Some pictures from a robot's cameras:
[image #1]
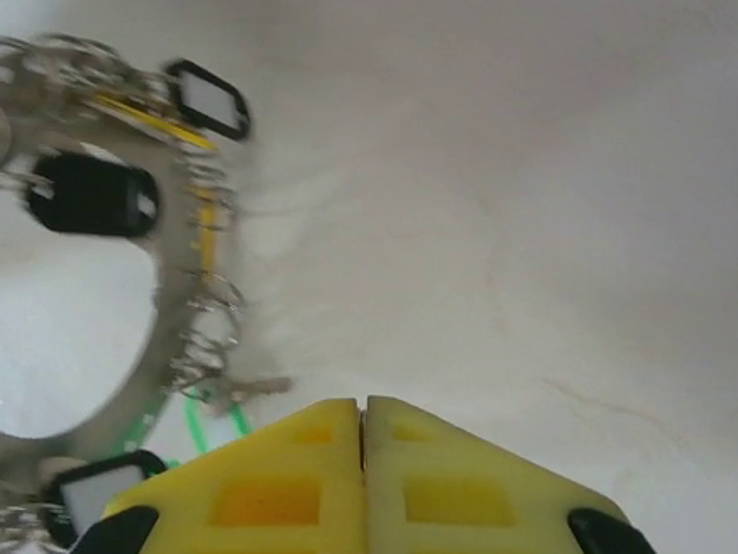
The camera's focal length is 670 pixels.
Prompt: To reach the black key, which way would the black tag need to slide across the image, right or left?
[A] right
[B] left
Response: [B]

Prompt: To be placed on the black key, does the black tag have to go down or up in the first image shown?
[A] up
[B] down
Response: [B]

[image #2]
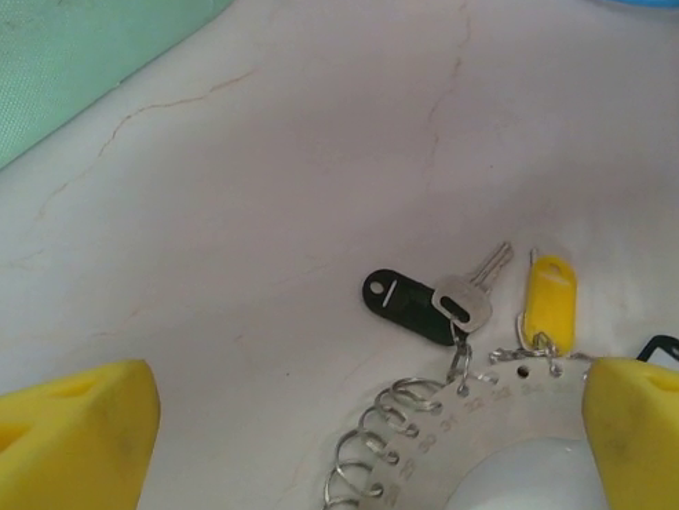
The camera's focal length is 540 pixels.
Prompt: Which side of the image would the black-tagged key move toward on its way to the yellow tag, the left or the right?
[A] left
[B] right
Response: [B]

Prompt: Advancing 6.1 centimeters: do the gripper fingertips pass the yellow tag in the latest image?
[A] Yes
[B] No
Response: [B]

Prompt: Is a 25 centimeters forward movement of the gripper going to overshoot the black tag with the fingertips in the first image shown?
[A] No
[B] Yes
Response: [B]

